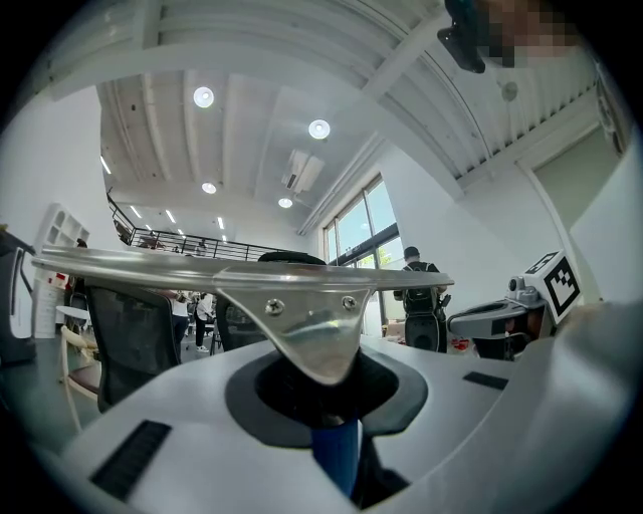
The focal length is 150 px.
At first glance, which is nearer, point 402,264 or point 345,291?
point 345,291

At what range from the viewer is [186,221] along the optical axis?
435.5 cm

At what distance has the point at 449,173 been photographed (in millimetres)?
1478

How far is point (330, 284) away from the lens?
3.73 inches

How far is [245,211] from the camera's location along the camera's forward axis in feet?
18.000

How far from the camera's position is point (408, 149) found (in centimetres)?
121.9

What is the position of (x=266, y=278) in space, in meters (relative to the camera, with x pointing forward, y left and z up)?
(0.079, 0.029, -0.011)

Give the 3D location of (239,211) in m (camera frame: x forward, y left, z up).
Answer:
(5.359, 3.089, 1.831)

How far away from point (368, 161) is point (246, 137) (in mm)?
3630

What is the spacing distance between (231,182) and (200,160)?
138.0cm

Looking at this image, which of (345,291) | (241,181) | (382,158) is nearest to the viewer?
(345,291)

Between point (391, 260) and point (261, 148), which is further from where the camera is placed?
point (261, 148)

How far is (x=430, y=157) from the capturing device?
4.251ft

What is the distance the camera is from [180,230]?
4263 millimetres

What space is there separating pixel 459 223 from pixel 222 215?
21.862 feet

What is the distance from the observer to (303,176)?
4.458 metres

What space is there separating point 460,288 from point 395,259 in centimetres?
165.9
